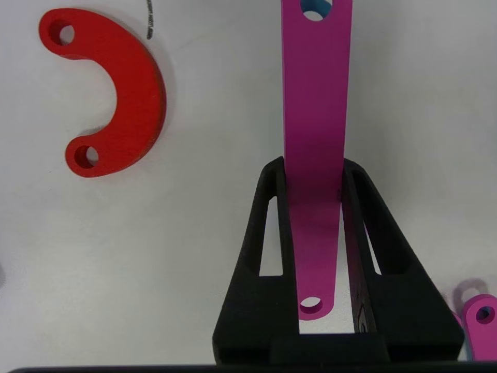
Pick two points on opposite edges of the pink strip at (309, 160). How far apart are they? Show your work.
True span ~ 2.0 cm
Endpoints: (284, 160), (343, 160)
Apparent span = 343 - 284 = 59 px
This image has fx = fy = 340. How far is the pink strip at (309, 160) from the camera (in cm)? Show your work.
Depth = focal length * true span / apparent span = 340 * 2.0 / 59 = 11.5 cm
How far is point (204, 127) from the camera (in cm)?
15.2
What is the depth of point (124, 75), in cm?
13.9
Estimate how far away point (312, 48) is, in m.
0.10
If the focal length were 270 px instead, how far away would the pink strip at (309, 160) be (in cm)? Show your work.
Depth = focal length * true span / apparent span = 270 * 2.0 / 59 = 9.2 cm
